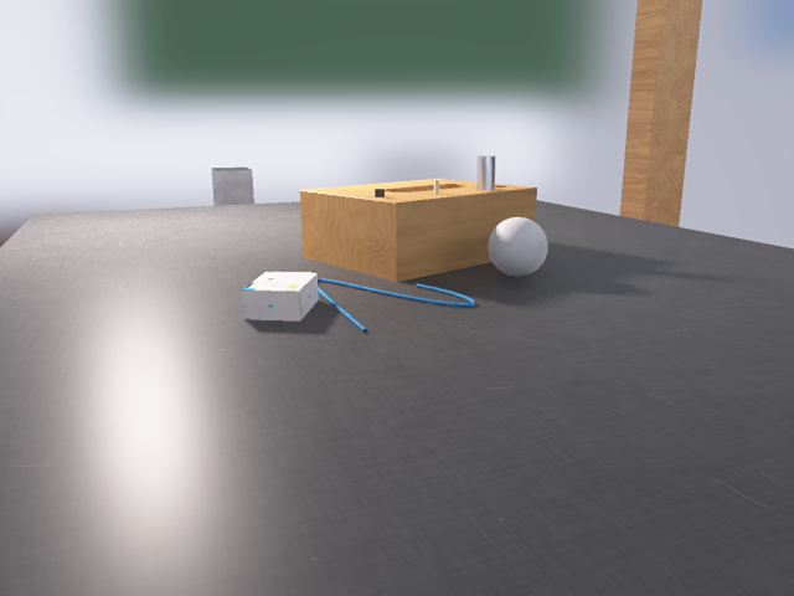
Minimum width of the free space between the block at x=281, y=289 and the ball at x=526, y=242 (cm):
17.5
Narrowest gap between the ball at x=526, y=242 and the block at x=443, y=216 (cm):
3.1
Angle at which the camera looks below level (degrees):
15
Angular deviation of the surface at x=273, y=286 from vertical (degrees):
88
